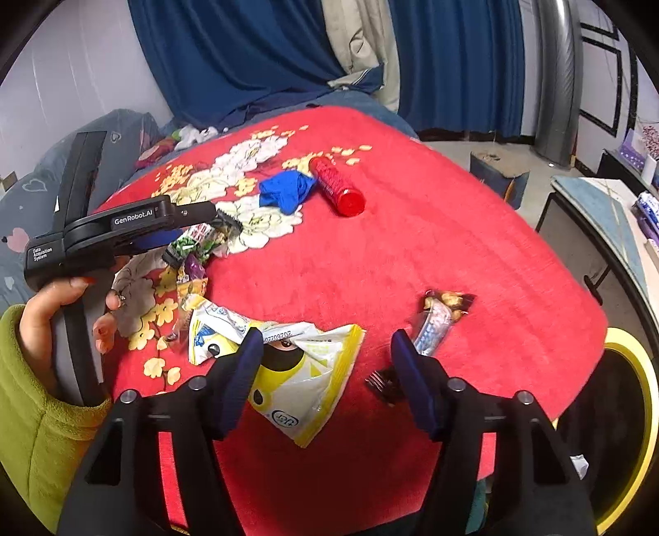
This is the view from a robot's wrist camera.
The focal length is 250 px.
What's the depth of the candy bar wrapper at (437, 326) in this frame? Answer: 130 millimetres
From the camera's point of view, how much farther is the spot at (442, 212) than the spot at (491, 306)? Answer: 72 millimetres
